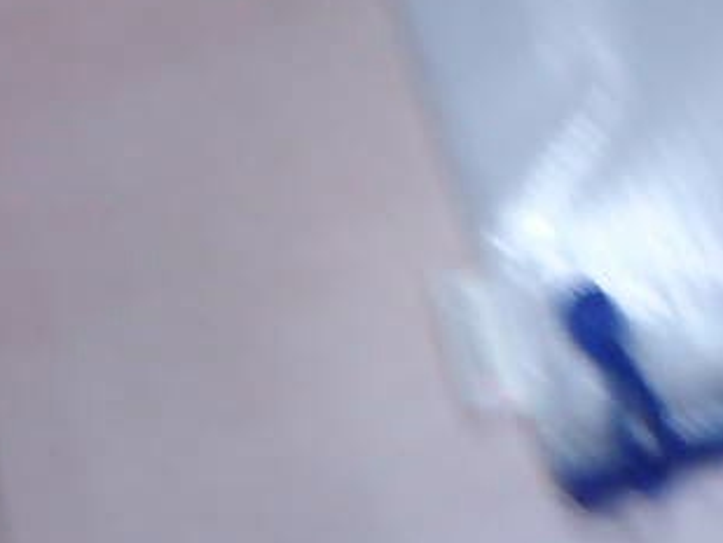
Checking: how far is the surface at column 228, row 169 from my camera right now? 32.8 centimeters, roughly.
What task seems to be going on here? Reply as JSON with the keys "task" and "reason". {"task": "unclear", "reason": "The image is too blurry and close-up to show what is being done with the pale and blue object."}
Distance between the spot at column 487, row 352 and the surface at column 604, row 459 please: About 4.4 centimeters.
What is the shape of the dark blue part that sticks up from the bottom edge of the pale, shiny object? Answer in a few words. A narrow bar with a rounded end
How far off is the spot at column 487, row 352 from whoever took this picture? Its depth is about 28.7 centimeters.
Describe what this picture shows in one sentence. A very blurry close-up shows a pale, shiny, whitish object with dark blue parts at its lower end, on the right side against a plain pinkish-grey background.
